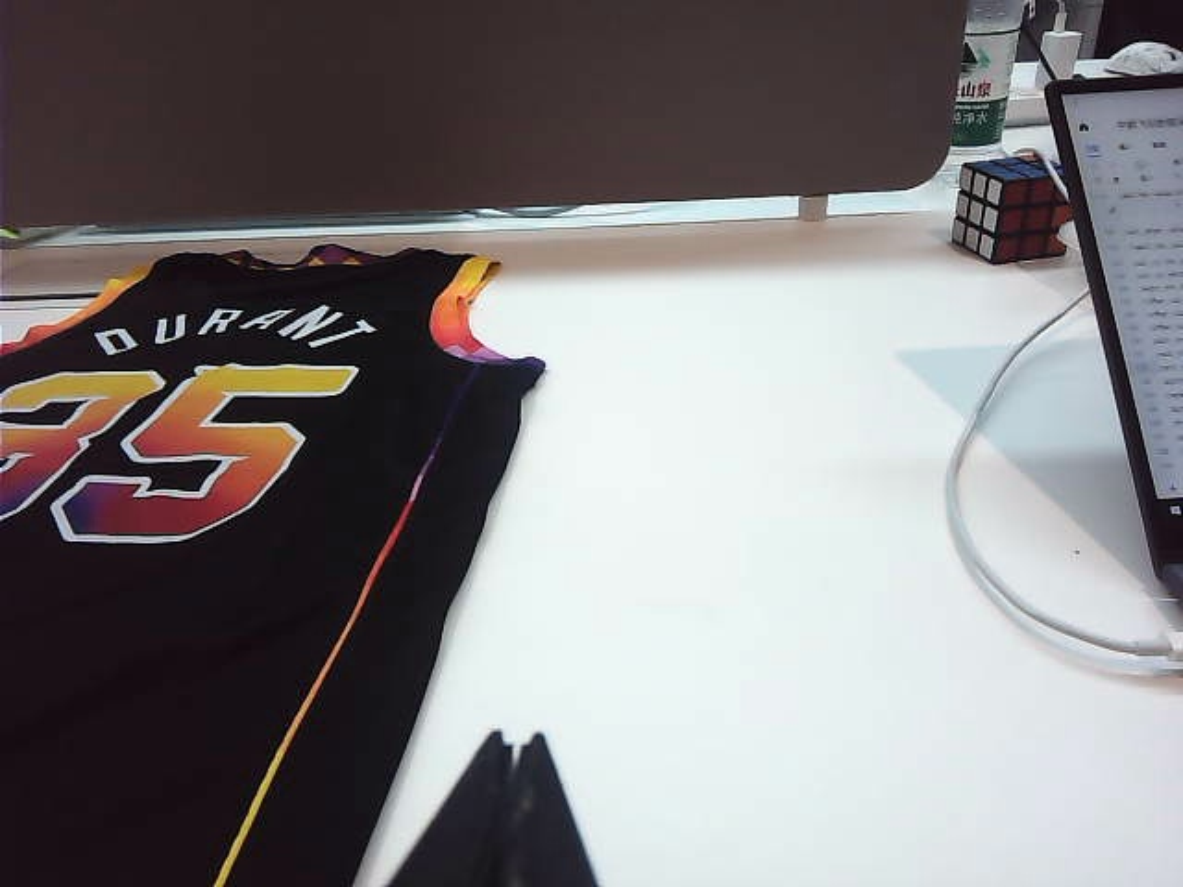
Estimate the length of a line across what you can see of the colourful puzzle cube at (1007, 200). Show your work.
Actual size ≈ 7.6 cm
Edges: (1003, 157), (1014, 260)
Apparent size = √((1014 - 1003)² + (260 - 157)²) = 104 px
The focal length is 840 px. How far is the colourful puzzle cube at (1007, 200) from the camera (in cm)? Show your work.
Depth = focal length × actual size / apparent size = 840 × 7.6 / 104 = 61.4 cm
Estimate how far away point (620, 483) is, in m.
0.397
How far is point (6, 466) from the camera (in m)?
0.439
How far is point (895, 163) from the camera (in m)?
0.675
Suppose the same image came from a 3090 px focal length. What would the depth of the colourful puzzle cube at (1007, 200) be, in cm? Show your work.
Depth = focal length × actual size / apparent size = 3090 × 7.6 / 104 = 225.8 cm
